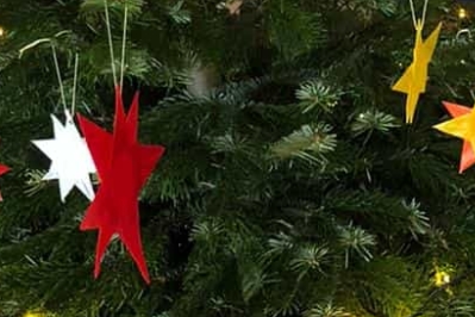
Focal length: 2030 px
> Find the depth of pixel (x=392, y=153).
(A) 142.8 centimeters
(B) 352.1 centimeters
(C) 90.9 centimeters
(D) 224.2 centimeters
(D) 224.2 centimeters
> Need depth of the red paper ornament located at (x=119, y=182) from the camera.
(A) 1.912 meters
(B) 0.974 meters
(A) 1.912 meters
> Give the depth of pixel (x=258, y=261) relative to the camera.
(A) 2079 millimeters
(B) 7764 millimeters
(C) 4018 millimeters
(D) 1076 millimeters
(A) 2079 millimeters
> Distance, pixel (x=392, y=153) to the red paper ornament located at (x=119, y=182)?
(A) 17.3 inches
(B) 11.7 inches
(A) 17.3 inches
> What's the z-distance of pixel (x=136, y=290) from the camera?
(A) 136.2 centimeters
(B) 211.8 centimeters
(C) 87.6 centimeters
(B) 211.8 centimeters
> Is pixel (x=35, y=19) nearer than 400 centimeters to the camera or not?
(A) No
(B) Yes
(B) Yes
